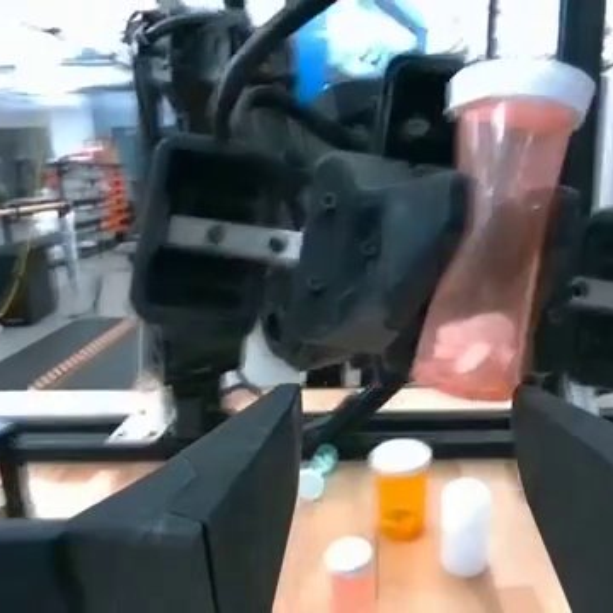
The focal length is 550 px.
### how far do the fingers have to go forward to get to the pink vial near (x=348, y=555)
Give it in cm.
16 cm.

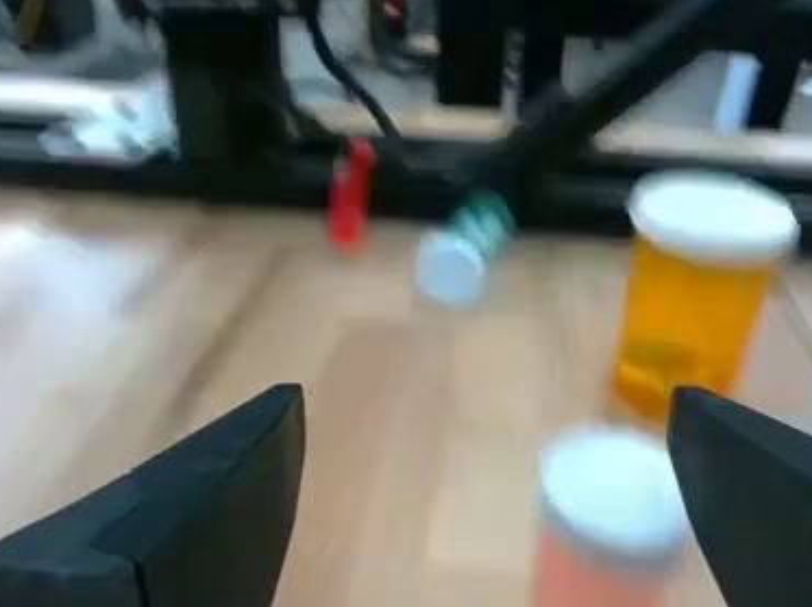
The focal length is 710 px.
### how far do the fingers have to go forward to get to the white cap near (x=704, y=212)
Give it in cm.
10 cm.

